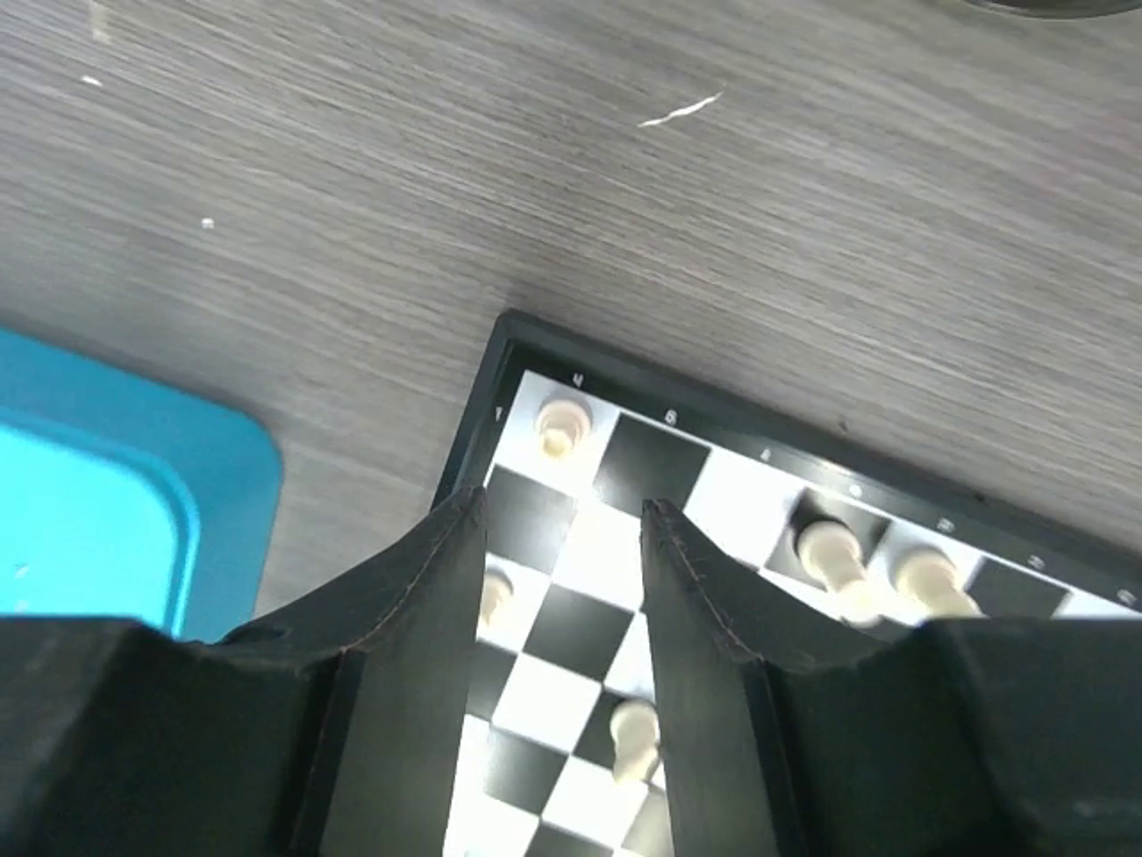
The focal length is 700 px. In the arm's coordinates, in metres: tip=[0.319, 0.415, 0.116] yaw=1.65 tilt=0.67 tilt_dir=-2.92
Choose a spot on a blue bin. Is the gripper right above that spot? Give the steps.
Blue bin: at (125, 472)
Going straight down, the gripper lands at: (590, 435)
Offset right in the picture ≈ -0.127 m
Offset up in the picture ≈ -0.005 m
Picture right, in the arm's axes = (cos(yaw), sin(yaw)) = (cos(1.65), sin(1.65)) = (-0.079, 0.997)
Picture up, in the arm's axes = (-sin(yaw), cos(yaw)) = (-0.997, -0.079)
Move = offset right × picture right + offset up × picture up = -0.127 × (-0.079, 0.997) + (-0.005) × (-0.997, -0.079) = (0.015, -0.126) m
Target = tip + move = (0.319, 0.415) + (0.015, -0.126) = (0.334, 0.289) m
Distance to move = √(0.015² + (-0.126)²) = 0.127 m
Lined up (within 0.02 m)? 0.127 ≥ 0.02, so no
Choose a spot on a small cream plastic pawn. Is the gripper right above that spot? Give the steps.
Small cream plastic pawn: at (925, 579)
Going straight down, the gripper lands at: (590, 435)
Offset right in the picture ≈ 0.105 m
Offset up in the picture ≈ -0.040 m
Picture right, in the arm's axes = (cos(yaw), sin(yaw)) = (cos(1.65), sin(1.65)) = (-0.079, 0.997)
Picture up, in the arm's axes = (-sin(yaw), cos(yaw)) = (-0.997, -0.079)
Move = offset right × picture right + offset up × picture up = 0.105 × (-0.079, 0.997) + (-0.040) × (-0.997, -0.079) = (0.032, 0.108) m
Target = tip + move = (0.319, 0.415) + (0.032, 0.108) = (0.351, 0.523) m
Distance to move = √(0.032² + 0.108²) = 0.113 m
Lined up (within 0.02 m)? 0.113 ≥ 0.02, so no
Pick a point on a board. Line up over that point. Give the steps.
Board: at (561, 661)
Going straight down, the gripper lands at: (590, 435)
Offset right in the picture ≈ -0.010 m
Offset up in the picture ≈ -0.083 m
Picture right, in the arm's axes = (cos(yaw), sin(yaw)) = (cos(1.65), sin(1.65)) = (-0.079, 0.997)
Picture up, in the arm's axes = (-sin(yaw), cos(yaw)) = (-0.997, -0.079)
Move = offset right × picture right + offset up × picture up = -0.010 × (-0.079, 0.997) + (-0.083) × (-0.997, -0.079) = (0.084, -0.003) m
Target = tip + move = (0.319, 0.415) + (0.084, -0.003) = (0.403, 0.412) m
Distance to move = √(0.084² + (-0.003)²) = 0.084 m
Lined up already (within 0.02 m)? 0.084 ≥ 0.02, so no
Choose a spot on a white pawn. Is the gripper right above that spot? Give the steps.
White pawn: at (830, 554)
Going straight down, the gripper lands at: (590, 435)
Offset right in the picture ≈ 0.076 m
Offset up in the picture ≈ -0.033 m
Picture right, in the arm's axes = (cos(yaw), sin(yaw)) = (cos(1.65), sin(1.65)) = (-0.079, 0.997)
Picture up, in the arm's axes = (-sin(yaw), cos(yaw)) = (-0.997, -0.079)
Move = offset right × picture right + offset up × picture up = 0.076 × (-0.079, 0.997) + (-0.033) × (-0.997, -0.079) = (0.027, 0.078) m
Target = tip + move = (0.319, 0.415) + (0.027, 0.078) = (0.346, 0.493) m
Distance to move = √(0.027² + 0.078²) = 0.083 m
Lined up (within 0.02 m)? 0.083 ≥ 0.02, so no
